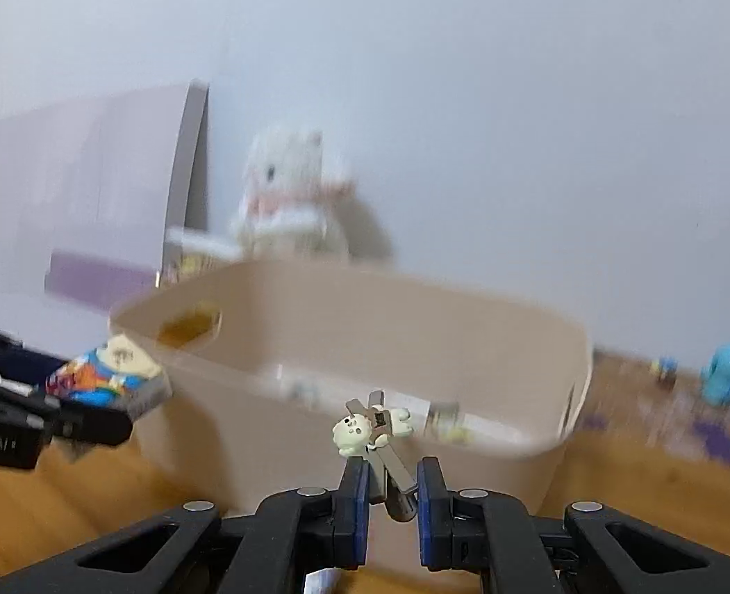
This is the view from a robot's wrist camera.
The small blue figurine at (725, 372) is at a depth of 46 centimeters.
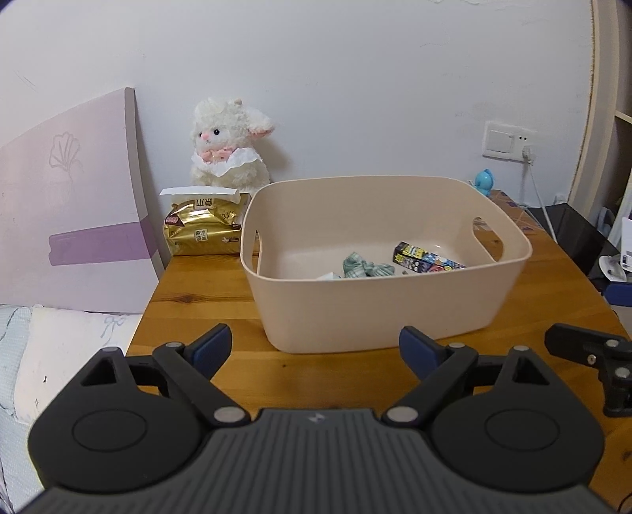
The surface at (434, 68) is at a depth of 49 centimeters.
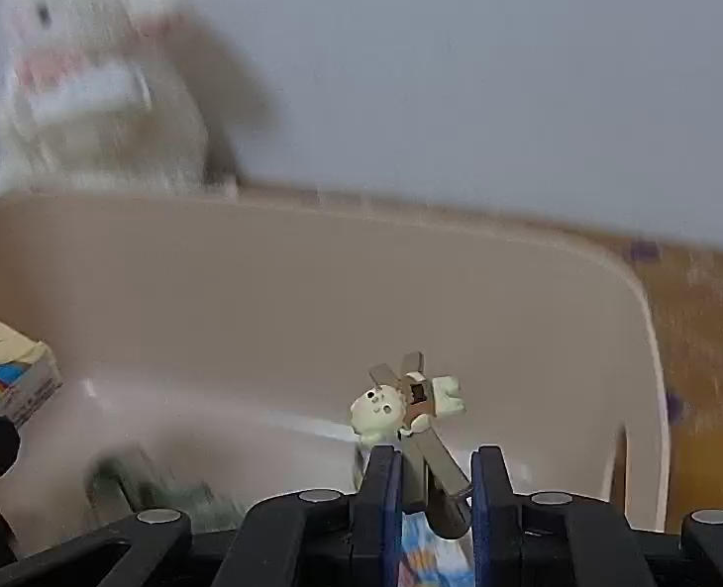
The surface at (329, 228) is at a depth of 30 centimeters.
